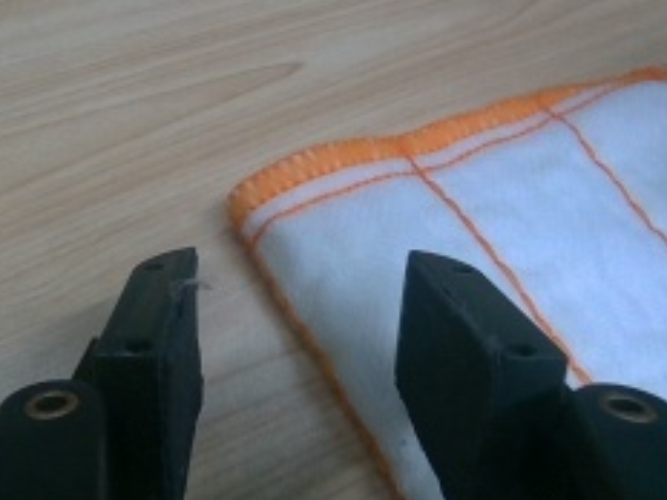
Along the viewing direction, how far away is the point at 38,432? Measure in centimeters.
6.1
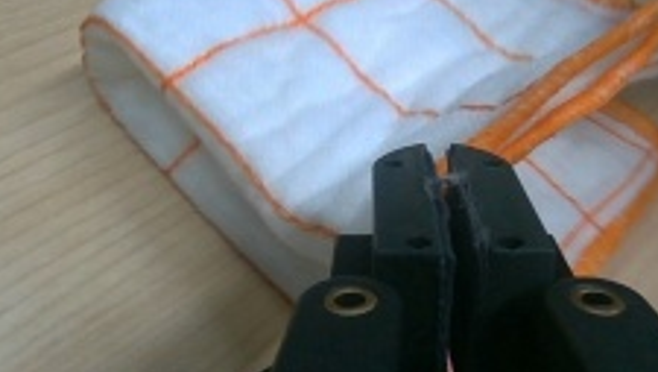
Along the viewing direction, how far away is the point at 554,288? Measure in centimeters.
7.2
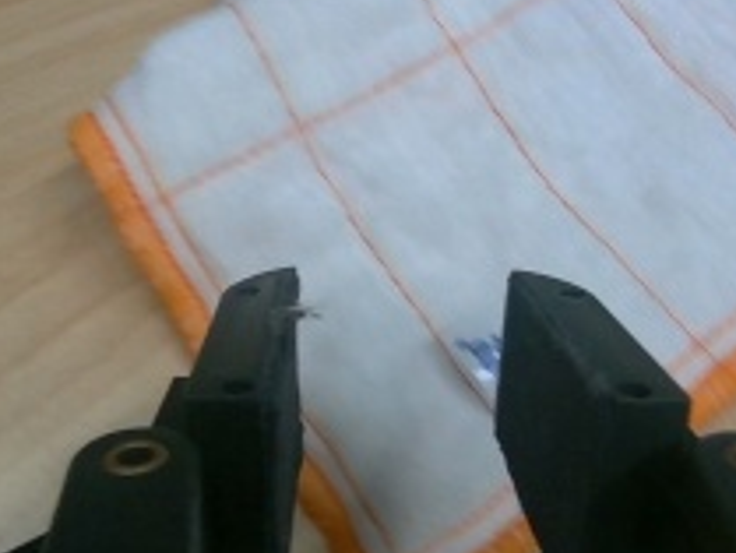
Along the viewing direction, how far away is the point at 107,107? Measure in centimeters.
15.7
